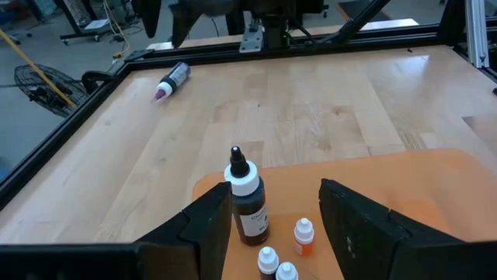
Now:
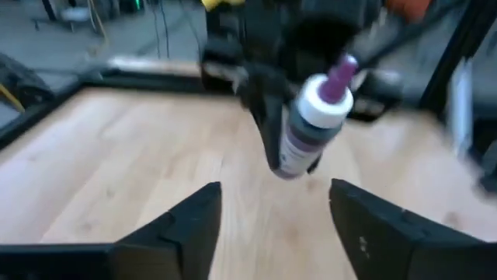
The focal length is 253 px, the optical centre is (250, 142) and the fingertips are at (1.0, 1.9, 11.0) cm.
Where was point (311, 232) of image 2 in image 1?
[342, 143]
